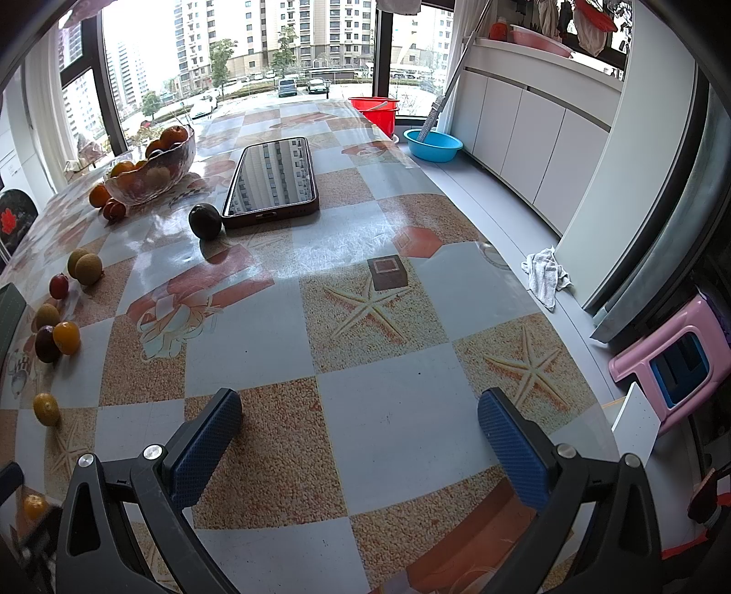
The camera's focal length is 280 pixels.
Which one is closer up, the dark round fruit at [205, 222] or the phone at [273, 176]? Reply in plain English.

The dark round fruit.

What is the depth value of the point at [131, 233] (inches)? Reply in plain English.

About 7.4 inches.

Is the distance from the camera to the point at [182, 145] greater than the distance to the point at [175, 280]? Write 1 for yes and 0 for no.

1

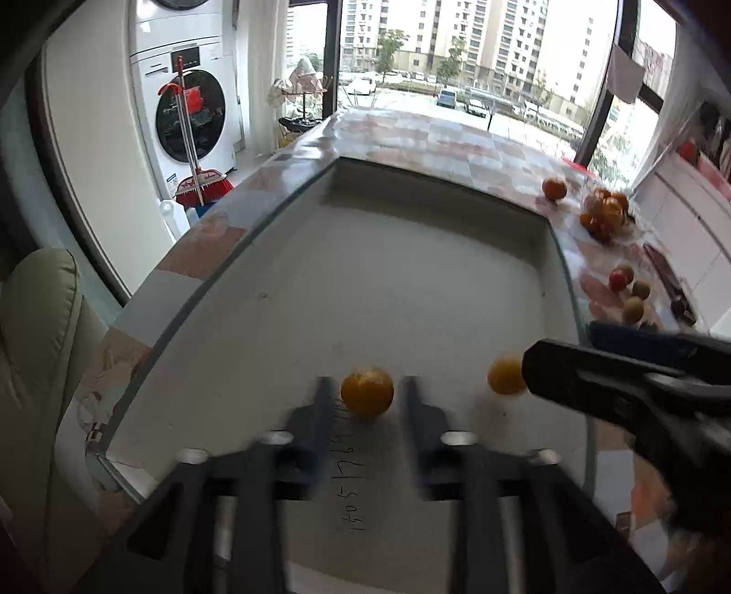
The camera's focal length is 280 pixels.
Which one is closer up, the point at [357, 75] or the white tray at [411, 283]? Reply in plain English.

The white tray at [411, 283].

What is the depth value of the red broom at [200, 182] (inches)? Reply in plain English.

About 36.8 inches.

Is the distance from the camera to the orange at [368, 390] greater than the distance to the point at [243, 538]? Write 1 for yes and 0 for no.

1

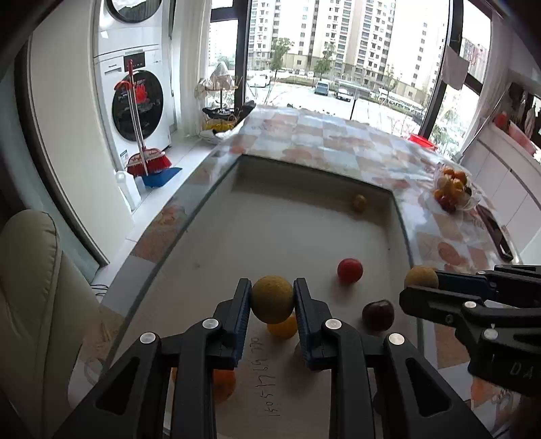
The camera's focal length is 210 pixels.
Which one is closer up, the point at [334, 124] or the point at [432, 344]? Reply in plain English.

The point at [432, 344].

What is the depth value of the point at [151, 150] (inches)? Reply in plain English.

About 38.1 inches.

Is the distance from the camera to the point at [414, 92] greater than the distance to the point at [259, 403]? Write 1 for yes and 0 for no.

1

